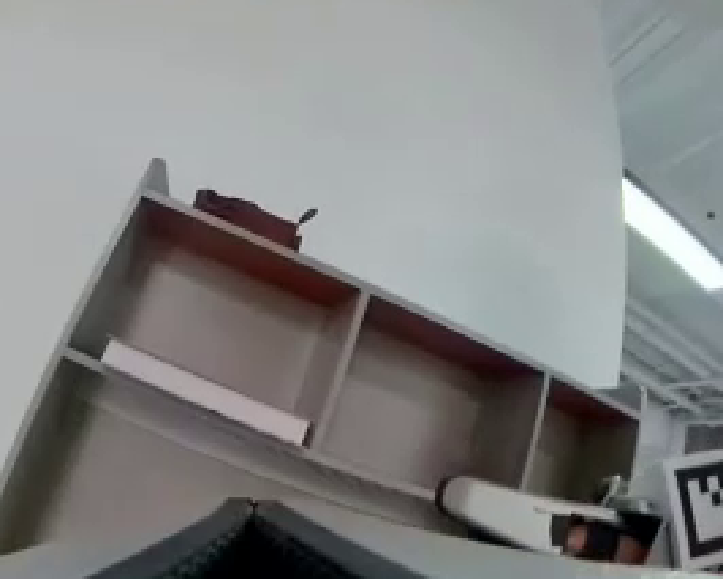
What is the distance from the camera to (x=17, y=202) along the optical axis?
0.494m

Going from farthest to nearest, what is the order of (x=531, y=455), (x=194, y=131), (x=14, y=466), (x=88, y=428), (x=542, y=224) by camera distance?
(x=542, y=224)
(x=194, y=131)
(x=531, y=455)
(x=88, y=428)
(x=14, y=466)

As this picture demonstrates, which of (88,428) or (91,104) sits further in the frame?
(91,104)

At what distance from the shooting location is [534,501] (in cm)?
22.6

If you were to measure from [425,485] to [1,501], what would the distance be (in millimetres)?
595

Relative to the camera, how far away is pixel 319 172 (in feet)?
2.326

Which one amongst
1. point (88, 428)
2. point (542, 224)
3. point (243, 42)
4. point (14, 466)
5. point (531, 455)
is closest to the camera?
point (14, 466)

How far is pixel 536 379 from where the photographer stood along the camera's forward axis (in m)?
0.617

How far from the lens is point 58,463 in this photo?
1.412 feet

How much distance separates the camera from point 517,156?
917 millimetres

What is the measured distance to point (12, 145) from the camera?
50.9 centimetres

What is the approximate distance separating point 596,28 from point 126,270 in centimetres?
171.2

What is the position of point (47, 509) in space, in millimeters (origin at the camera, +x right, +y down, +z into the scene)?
(-414, 311, 410)

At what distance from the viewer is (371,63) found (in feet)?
2.730

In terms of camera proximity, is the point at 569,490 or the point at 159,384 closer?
the point at 159,384

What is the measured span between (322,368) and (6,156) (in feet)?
2.059

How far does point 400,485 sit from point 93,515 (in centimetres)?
41.8

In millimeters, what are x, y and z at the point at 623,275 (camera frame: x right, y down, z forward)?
(635, -34, 963)

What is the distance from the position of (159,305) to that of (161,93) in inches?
15.70

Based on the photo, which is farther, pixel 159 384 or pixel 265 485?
pixel 265 485

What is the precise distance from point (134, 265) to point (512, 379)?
2.007 feet

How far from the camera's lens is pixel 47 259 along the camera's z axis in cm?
49.5

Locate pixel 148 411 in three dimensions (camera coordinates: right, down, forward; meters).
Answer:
(-0.287, 0.172, 0.496)
